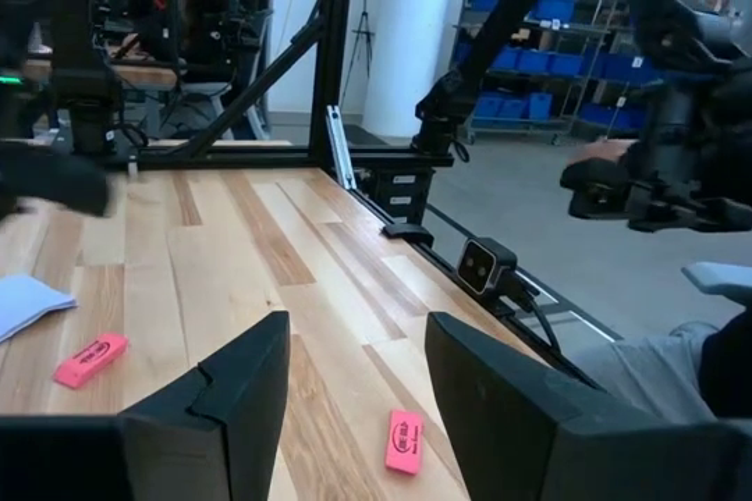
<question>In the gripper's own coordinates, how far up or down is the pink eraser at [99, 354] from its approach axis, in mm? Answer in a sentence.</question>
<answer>It's 116 mm down.</answer>
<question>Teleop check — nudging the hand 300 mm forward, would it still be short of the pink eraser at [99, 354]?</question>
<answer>Nope.</answer>
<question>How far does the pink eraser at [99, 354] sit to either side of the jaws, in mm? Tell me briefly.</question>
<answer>164 mm to the left, roughly.</answer>
